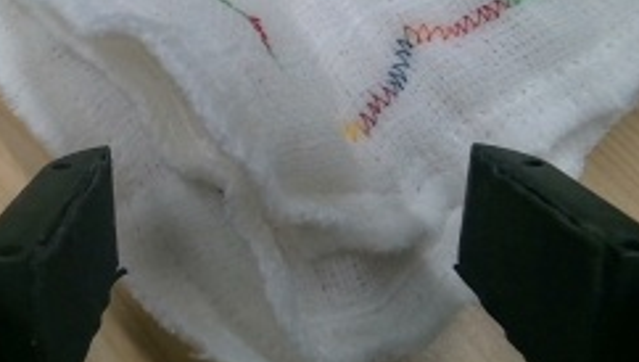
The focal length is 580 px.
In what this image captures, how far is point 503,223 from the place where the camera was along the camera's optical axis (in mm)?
85

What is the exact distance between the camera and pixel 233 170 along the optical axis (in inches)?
3.91

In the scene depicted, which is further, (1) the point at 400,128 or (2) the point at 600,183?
(2) the point at 600,183

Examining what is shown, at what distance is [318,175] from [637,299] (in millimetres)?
58

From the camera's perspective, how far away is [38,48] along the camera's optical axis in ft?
0.387

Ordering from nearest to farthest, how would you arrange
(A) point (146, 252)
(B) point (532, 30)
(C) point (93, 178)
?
1. (C) point (93, 178)
2. (A) point (146, 252)
3. (B) point (532, 30)

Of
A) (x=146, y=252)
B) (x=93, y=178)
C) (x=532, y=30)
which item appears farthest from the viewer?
(x=532, y=30)

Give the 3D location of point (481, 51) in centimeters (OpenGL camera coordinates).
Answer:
(3.5, 2.9, -13.0)

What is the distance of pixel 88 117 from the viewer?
0.115 m

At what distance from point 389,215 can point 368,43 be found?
0.125ft

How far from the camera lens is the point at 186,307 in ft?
0.358

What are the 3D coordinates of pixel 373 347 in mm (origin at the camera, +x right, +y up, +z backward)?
(10, -32, -115)

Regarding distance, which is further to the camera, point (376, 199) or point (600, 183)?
point (600, 183)

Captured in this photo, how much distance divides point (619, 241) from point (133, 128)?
0.275 ft

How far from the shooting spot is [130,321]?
11.1cm

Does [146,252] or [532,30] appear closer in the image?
[146,252]

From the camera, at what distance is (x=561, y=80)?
13.4cm

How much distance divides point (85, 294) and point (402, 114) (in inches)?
2.99

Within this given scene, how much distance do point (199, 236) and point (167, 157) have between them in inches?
0.93

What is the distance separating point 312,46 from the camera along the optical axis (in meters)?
0.125

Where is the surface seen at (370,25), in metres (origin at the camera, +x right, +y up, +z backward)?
(0.011, 0.035, -0.128)

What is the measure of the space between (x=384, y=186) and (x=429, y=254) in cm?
1.6

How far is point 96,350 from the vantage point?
10.7 centimetres
